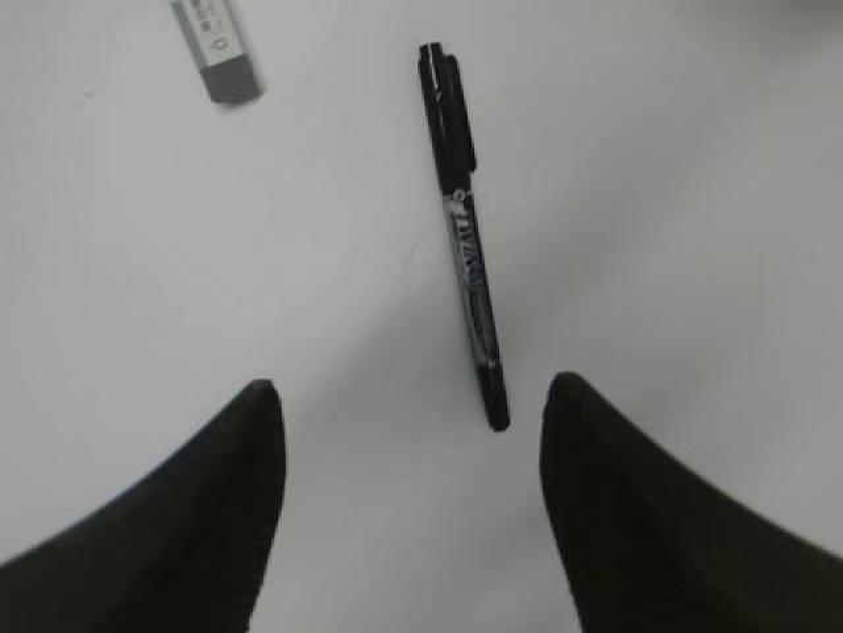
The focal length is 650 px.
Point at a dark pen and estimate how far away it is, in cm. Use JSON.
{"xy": [452, 141], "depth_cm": 21.8}
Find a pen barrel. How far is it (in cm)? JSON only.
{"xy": [461, 216], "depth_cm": 22.5}
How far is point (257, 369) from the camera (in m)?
0.238
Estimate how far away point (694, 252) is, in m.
0.247
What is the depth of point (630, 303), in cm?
24.9
